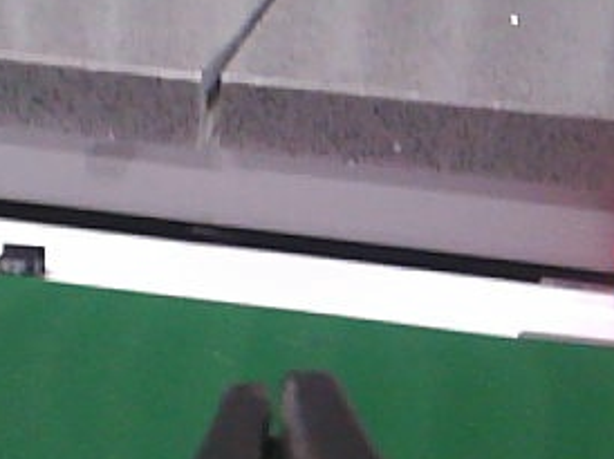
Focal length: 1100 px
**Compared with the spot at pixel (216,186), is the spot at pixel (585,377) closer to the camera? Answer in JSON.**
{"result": true}

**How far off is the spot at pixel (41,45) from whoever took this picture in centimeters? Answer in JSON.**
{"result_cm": 55.5}

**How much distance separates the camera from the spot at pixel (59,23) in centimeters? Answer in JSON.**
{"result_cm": 59.3}

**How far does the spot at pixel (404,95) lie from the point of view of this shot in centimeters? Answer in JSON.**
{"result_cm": 52.8}

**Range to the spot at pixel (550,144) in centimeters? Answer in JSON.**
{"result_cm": 52.7}

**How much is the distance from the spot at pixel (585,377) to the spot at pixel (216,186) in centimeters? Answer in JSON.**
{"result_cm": 26.0}

